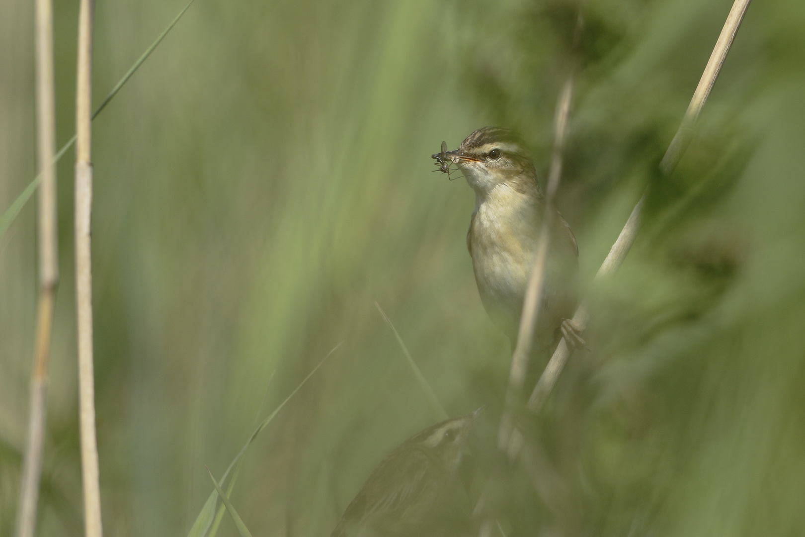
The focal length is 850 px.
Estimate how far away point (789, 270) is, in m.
0.36
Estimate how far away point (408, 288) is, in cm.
48.5
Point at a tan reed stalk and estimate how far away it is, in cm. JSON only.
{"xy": [536, 274], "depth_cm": 34.2}
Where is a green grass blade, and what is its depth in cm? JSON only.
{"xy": [417, 372], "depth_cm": 32.3}
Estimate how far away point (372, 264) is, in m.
0.46
